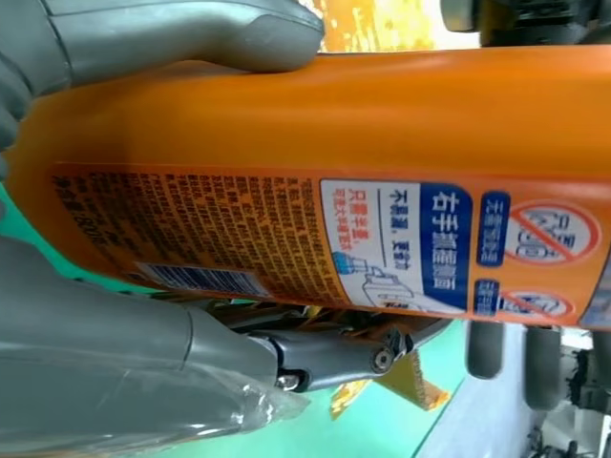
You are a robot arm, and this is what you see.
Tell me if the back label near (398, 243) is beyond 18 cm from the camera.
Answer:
no
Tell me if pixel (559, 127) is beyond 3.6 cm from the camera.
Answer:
yes
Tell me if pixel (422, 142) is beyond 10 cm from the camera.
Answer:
no
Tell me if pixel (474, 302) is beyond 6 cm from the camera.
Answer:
yes
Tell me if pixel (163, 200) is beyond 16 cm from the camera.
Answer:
no
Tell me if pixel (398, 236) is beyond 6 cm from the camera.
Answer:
yes
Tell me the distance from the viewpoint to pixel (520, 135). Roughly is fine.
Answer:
8 cm
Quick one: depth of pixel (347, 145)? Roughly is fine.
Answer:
9 cm
